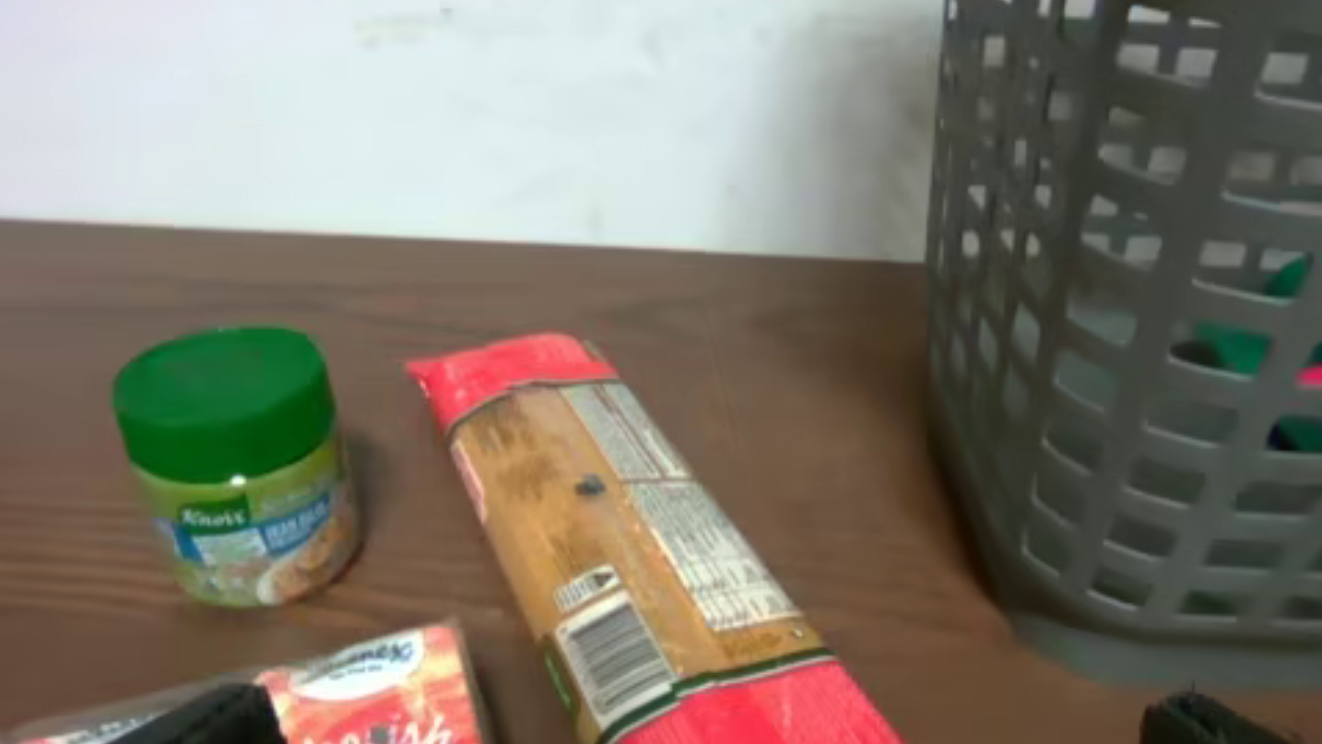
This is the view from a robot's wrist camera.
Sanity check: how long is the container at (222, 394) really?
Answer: 9.7 cm
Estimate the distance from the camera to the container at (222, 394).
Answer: 29.1 cm
